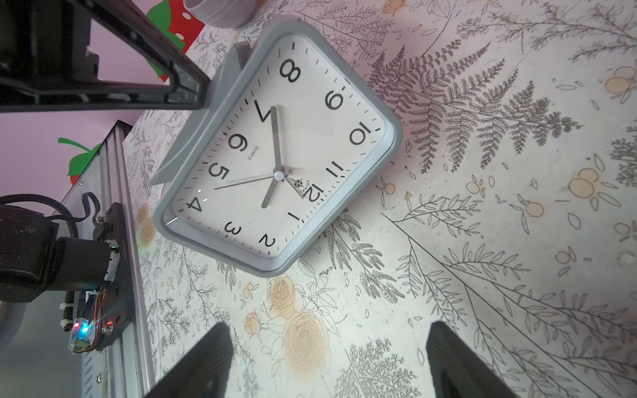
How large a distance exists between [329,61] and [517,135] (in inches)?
5.06

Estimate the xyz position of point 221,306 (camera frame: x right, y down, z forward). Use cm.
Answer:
(-9.4, 9.8, 26.4)

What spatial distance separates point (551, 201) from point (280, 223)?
163 millimetres

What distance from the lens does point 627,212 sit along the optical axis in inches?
4.98

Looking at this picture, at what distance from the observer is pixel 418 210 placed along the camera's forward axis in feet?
0.604

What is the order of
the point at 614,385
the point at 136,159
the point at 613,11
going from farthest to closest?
the point at 136,159, the point at 613,11, the point at 614,385

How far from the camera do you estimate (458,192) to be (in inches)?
6.77

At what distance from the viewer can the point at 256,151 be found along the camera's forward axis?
0.504 ft

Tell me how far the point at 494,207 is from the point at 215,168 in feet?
0.560

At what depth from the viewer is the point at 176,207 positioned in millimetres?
163

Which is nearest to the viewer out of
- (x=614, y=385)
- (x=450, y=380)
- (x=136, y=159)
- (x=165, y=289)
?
(x=450, y=380)

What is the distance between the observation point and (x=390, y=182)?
201 millimetres

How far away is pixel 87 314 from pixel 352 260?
36.6 cm

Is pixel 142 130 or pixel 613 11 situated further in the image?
pixel 142 130

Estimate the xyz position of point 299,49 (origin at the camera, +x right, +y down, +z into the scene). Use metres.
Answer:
(-0.009, -0.068, 0.127)

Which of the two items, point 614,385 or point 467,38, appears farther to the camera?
point 467,38

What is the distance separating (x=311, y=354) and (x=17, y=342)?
0.648 meters

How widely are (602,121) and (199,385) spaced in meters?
0.224

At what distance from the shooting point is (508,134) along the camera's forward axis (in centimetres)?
16.4

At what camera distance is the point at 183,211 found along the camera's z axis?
0.165 metres

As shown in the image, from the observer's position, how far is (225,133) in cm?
14.5

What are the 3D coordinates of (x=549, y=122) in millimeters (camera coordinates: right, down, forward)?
(142, -44, 154)

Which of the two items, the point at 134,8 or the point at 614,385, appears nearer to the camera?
the point at 134,8
